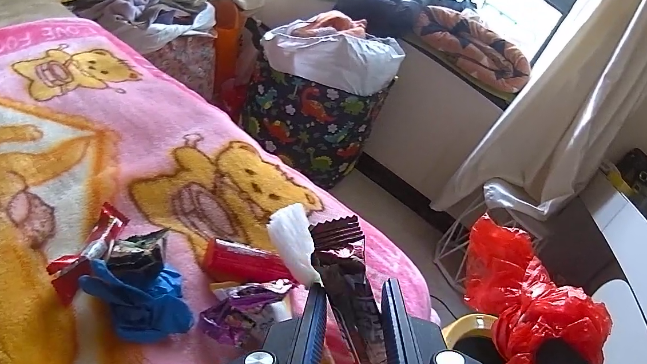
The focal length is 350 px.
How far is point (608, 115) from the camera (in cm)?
100.5
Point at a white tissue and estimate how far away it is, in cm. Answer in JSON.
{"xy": [293, 237], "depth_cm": 30.7}
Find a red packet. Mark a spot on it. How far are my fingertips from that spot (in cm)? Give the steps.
Where the fingertips would meet: at (349, 303), depth ≈ 13.1 cm
Red packet: at (242, 260), depth ≈ 30.3 cm
Ahead = object depth − fingertip depth = 30.3 − 13.1 = 17.2 cm
Right of the fingertips ≈ -9.6 cm
Down from the fingertips ≈ 0.9 cm
Distance = √(ahead² + right² + down²) = √(17.2² + (-9.6)² + 0.9²) = 19.7 cm
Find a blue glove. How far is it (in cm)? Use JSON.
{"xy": [145, 305], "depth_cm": 21.1}
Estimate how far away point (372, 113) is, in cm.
130.2
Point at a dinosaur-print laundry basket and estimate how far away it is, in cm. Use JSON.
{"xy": [316, 122], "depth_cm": 120.5}
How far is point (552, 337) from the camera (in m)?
0.14
